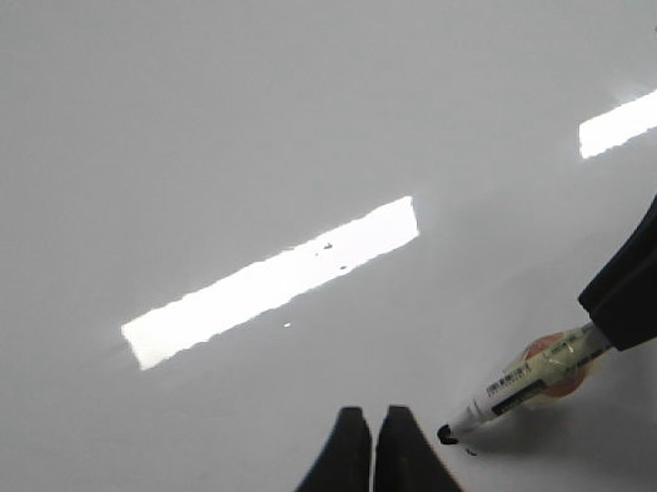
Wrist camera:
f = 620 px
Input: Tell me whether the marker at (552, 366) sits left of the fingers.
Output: nope
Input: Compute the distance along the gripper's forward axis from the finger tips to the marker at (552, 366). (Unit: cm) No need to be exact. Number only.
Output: 14
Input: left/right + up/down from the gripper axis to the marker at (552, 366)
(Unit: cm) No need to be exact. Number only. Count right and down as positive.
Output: (8, 6)
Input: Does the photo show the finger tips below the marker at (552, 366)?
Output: yep
